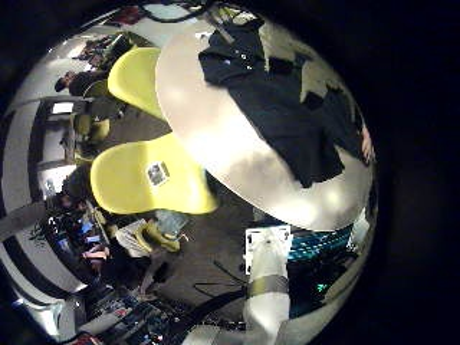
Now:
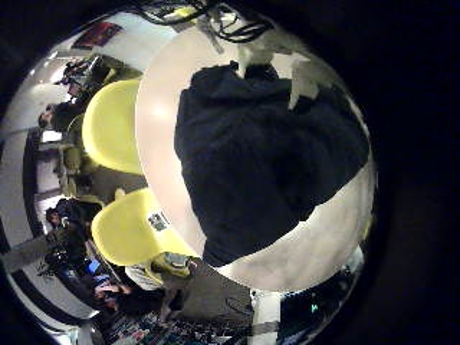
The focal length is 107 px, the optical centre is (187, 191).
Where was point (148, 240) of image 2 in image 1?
[144, 194]
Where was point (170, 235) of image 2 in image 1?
[166, 189]
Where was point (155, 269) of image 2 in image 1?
[146, 237]
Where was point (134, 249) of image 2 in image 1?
[128, 198]
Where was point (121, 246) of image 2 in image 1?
[115, 192]
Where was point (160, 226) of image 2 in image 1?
[158, 179]
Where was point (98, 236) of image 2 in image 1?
[95, 178]
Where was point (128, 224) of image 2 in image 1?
[127, 173]
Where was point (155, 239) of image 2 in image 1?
[151, 194]
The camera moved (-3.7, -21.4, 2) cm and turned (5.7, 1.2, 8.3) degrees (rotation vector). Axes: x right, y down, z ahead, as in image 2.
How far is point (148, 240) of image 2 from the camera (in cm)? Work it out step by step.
Same point in image 1: (144, 194)
Lens distortion: too large to triangulate
Estimated depth ~ 71.1 cm
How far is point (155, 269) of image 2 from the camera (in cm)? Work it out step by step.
Same point in image 1: (146, 237)
Lens distortion: too large to triangulate
Estimated depth ~ 124.2 cm
